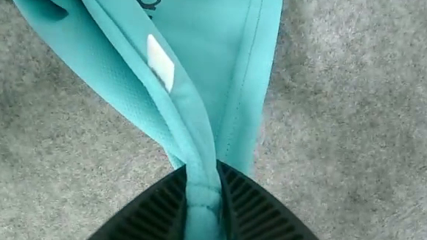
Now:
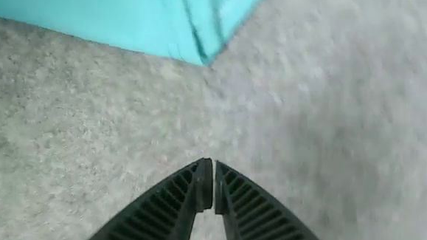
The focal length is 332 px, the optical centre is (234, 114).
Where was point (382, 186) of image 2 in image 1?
[420, 157]
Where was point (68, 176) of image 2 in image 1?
[75, 179]
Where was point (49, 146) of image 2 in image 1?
[50, 152]
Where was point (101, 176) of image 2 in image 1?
[108, 177]
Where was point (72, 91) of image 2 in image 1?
[62, 93]
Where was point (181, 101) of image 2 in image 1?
hidden
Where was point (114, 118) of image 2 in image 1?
[110, 117]
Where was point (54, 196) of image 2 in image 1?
[66, 200]
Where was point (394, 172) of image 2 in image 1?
out of view
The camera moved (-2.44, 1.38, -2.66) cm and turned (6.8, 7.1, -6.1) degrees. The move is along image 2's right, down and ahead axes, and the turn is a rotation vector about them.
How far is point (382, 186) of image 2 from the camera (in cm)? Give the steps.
Match in image 1: (420, 157)
Lens distortion: small
Corrected for the turn = (420, 157) rotated by (-6.8, -7.1, 6.1) degrees = (366, 211)
Disparity in y = 211 - 186 = 25 px
Pixels from centre = 211 - 114 = 97 px
Depth = (focal length · move down - pixels from centre · move ahead) / disparity = (332 · 1.38 - 97 · (-2.66)) / 25 = (458.16 - (-258.02)) / 25 = 716.18 / 25 = 28.6 cm
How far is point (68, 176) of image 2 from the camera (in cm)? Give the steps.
Match in image 1: (75, 179)
Lens distortion: small
Corrected for the turn = (75, 179) rotated by (-6.8, -7.1, 6.1) degrees = (6, 206)
Disparity in x = 6 - 68 = -62 px
Pixels from centre = 6 - 234 = -228 px
Depth = (focal length · move right - pixels from centre · move ahead) / disparity = (332 · (-2.44) - (-228) · (-2.66)) / (-62) = (-810.08 - 606.48) / (-62) = -1416.56 / (-62) = 22.8 cm
